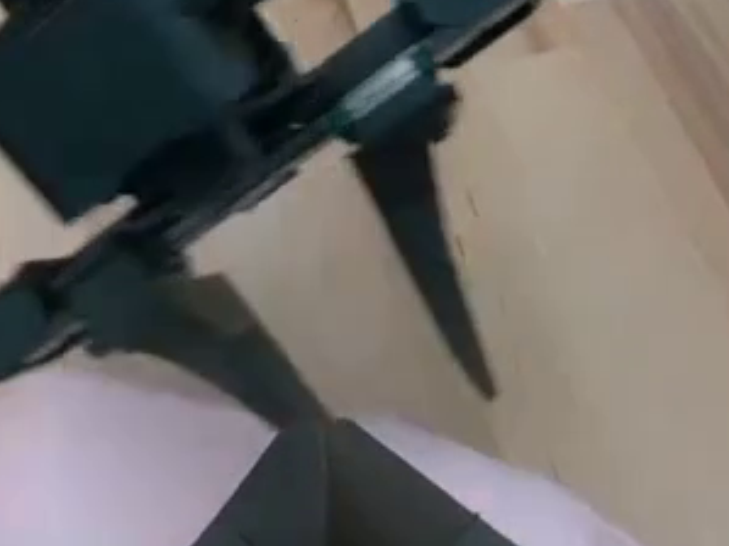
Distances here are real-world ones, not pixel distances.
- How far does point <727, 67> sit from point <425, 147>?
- Approximately 8.8in.
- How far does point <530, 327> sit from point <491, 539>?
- Approximately 9.0in.
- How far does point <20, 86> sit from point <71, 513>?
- Approximately 5.9in.
